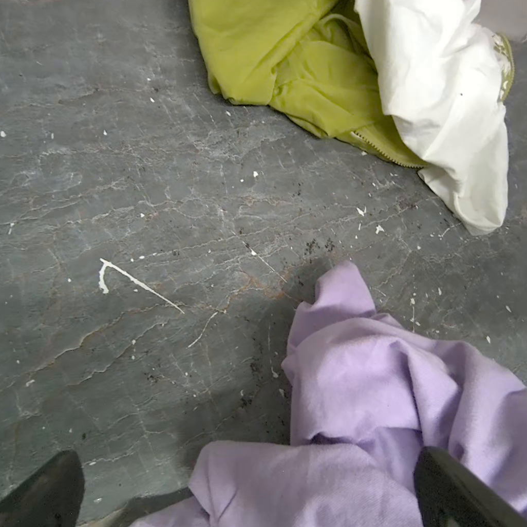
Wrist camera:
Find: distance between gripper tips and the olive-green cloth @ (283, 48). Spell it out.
three hundred forty-three millimetres
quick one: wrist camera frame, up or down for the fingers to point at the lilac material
down
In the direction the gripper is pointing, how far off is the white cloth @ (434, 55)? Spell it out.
three hundred seventeen millimetres
